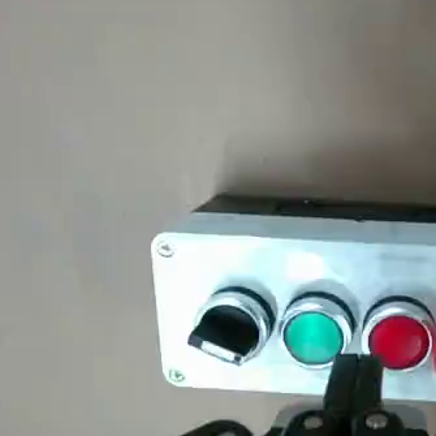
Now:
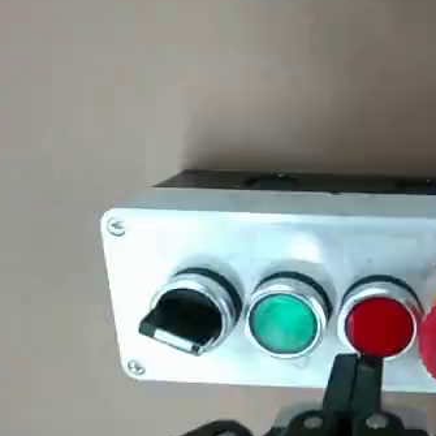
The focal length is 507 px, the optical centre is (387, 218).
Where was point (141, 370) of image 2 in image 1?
[180, 377]
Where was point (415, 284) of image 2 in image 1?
[431, 304]
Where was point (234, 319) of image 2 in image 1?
[269, 333]
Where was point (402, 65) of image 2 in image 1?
[419, 105]
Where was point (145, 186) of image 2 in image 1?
[185, 210]
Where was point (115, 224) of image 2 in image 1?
[164, 247]
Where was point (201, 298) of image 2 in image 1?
[241, 314]
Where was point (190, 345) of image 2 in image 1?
[233, 356]
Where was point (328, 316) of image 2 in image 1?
[353, 332]
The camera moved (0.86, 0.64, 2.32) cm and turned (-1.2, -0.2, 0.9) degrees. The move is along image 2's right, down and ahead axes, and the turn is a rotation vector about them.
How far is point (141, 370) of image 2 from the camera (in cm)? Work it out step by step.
In image 1: (180, 377)
Lens distortion: small
Without the rotation = (180, 377) rotated by (1.2, 0.2, -0.9) degrees = (186, 368)
Disparity in x = 186 - 141 = 45 px
Pixels from centre = 186 - 387 = -201 px
Depth = (focal length * move right - pixels from centre * move ahead) / disparity = (507 * 0.86 - (-201) * 2.32) / 45 = (436.02 - (-466.32)) / 45 = 902.34 / 45 = 20.1 cm
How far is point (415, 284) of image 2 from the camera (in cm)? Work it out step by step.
In image 1: (431, 304)
Lens distortion: small
Without the rotation = (431, 304) rotated by (1.2, 0.2, -0.9) degrees = (434, 292)
Disparity in x = 434 - 415 = 19 px
Pixels from centre = 434 - 387 = 47 px
Depth = (focal length * move right - pixels from centre * move ahead) / disparity = (507 * 0.86 - 47 * 2.32) / 19 = (436.02 - 109.04) / 19 = 326.98 / 19 = 17.2 cm
